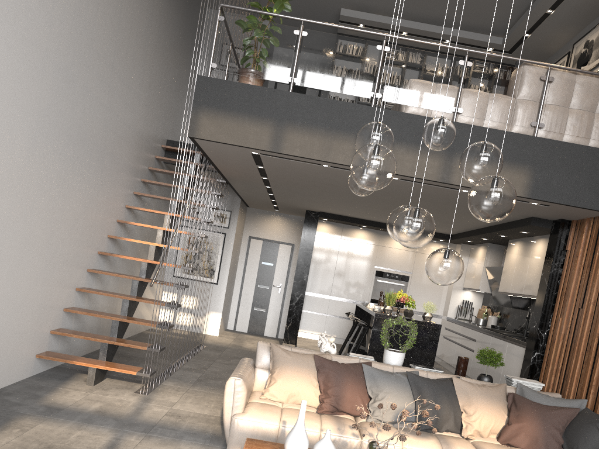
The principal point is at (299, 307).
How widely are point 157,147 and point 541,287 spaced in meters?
5.85

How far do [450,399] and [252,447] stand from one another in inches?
78.5

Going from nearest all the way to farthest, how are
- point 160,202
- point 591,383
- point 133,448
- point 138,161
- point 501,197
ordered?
point 501,197 < point 133,448 < point 591,383 < point 138,161 < point 160,202

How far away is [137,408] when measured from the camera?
480cm

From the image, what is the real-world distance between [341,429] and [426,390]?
936 millimetres

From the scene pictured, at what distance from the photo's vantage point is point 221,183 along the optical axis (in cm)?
775

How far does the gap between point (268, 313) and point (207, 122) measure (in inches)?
247

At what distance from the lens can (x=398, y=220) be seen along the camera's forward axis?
2.89 m

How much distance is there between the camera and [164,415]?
15.5 feet

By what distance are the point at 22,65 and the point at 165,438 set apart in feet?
10.6

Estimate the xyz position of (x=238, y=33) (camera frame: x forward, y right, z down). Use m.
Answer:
(5.07, -0.60, -2.72)

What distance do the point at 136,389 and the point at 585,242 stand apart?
16.6 feet

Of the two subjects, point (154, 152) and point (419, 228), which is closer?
point (419, 228)

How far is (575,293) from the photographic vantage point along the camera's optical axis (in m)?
5.56

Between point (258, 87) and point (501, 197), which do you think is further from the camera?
point (258, 87)

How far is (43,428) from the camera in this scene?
12.9 feet

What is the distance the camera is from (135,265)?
25.9 feet

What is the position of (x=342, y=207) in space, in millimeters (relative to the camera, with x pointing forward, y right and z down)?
(8314, 698, -1624)

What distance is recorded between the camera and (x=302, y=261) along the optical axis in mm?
9547

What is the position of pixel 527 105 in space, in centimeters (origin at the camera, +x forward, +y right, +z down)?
(512, 228, -202)

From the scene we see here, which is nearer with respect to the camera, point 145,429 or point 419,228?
point 419,228

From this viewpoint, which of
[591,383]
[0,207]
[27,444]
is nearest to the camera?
[27,444]

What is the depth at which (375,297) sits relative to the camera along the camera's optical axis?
992 centimetres
